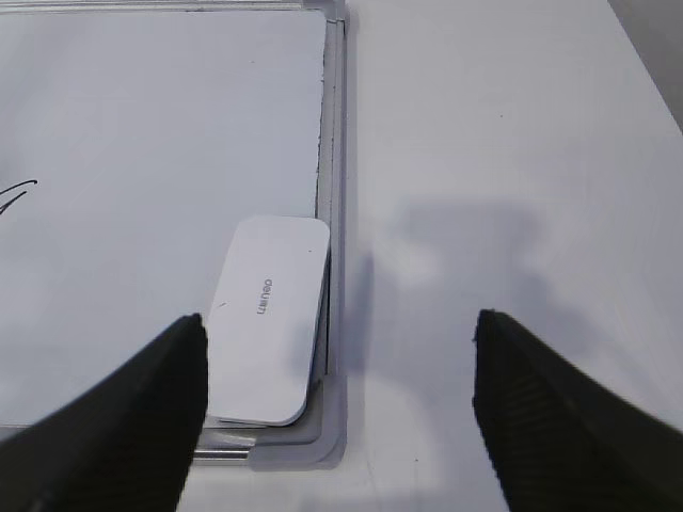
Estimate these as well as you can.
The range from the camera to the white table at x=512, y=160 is 41.1 centimeters.
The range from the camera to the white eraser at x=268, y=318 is 29.5 centimeters.
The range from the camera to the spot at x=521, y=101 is 45.2 centimeters.
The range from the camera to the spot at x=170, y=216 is 37.3 centimeters.
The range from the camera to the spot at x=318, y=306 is 30.3 centimeters.
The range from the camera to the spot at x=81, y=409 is 8.1 centimeters.
